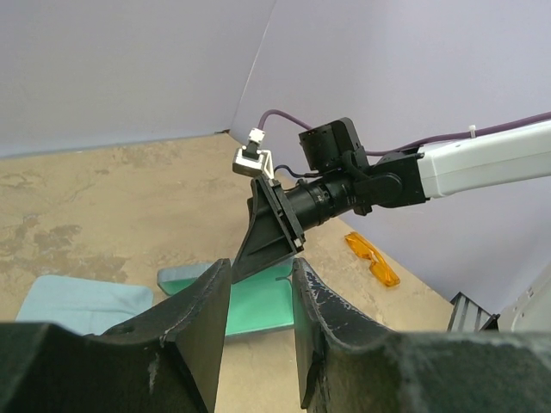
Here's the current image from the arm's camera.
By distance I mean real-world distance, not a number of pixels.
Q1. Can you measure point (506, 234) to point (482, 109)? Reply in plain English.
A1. Straight-line distance, point (506, 234) to point (482, 109): 24.9cm.

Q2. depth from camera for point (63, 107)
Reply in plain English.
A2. The range from the camera to point (63, 107) is 57.4cm.

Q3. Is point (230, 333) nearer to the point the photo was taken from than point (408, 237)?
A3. yes

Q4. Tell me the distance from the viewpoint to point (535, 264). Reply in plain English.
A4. In camera coordinates, point (535, 264) has a depth of 64.4cm.

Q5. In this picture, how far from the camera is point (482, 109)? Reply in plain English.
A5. Relative to the camera, point (482, 109) sits at a depth of 61.9cm.

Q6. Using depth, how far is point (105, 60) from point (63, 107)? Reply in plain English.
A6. A straight line from point (105, 60) to point (63, 107) would be 10.9cm long.

